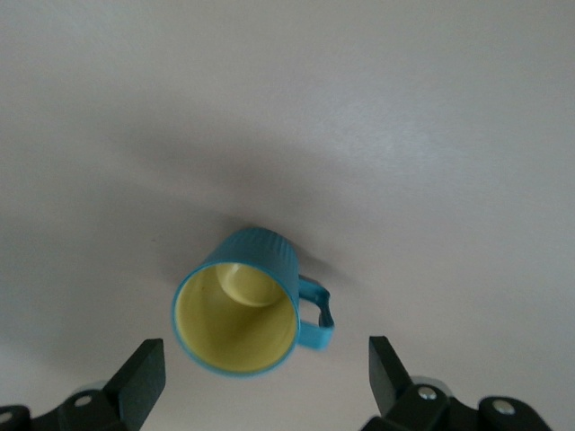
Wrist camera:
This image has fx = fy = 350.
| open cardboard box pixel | Open cardboard box not found. |
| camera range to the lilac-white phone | Lilac-white phone not found. |
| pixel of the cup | [238, 311] |
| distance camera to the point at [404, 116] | 26.9 centimetres. |
